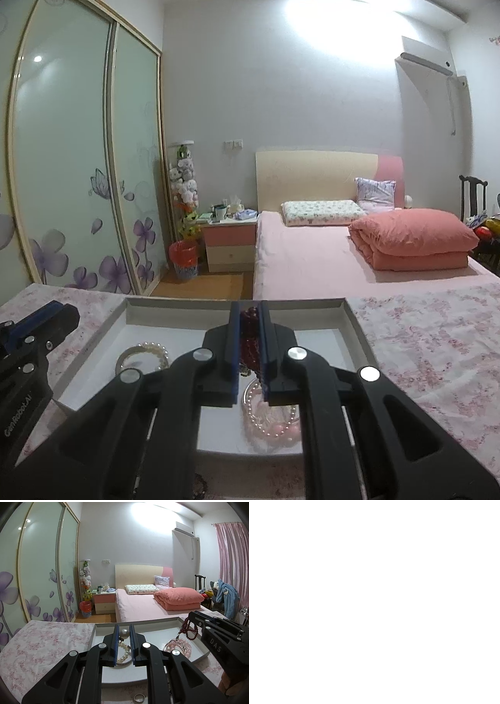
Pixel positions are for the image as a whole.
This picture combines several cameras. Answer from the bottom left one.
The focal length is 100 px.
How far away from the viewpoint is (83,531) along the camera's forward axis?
5.420ft

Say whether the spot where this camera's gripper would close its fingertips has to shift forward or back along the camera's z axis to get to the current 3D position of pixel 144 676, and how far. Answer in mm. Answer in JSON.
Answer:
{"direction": "forward", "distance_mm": 28}

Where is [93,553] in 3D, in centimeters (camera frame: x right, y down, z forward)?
(-70.5, -111.2, 189.1)

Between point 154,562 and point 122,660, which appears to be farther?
point 154,562

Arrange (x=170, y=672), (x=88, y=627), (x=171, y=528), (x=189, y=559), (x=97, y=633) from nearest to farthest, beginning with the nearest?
1. (x=170, y=672)
2. (x=97, y=633)
3. (x=88, y=627)
4. (x=171, y=528)
5. (x=189, y=559)

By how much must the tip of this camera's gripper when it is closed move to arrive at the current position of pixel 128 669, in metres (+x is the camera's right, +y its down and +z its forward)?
(0.011, 0.117, 0.049)

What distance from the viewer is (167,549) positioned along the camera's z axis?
80.71 inches

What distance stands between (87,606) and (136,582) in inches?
47.27

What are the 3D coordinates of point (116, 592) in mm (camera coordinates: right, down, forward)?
(-164, -203, 1932)

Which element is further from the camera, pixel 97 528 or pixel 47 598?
pixel 97 528

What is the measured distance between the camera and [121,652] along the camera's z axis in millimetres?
228

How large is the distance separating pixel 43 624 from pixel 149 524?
2759 millimetres

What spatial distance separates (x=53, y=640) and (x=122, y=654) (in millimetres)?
237

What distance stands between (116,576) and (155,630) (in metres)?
1.900

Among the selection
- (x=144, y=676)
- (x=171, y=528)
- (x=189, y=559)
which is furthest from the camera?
(x=189, y=559)

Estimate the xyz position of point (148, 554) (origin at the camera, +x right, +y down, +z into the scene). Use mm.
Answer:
(579, -1159, 2056)

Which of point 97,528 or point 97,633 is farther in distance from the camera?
point 97,528

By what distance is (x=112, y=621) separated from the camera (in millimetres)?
1767

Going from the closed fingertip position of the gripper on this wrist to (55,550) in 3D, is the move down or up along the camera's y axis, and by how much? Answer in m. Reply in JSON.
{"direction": "up", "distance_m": 0.796}

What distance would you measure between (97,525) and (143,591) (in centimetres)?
191.2

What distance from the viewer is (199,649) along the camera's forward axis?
199 millimetres

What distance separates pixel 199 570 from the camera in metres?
2.222

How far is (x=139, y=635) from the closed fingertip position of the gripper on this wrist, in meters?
0.041

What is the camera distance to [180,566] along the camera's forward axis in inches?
88.23

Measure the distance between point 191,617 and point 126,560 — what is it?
2154mm

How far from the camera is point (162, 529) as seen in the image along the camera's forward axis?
1.848 m

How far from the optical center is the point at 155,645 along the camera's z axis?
9.91 inches
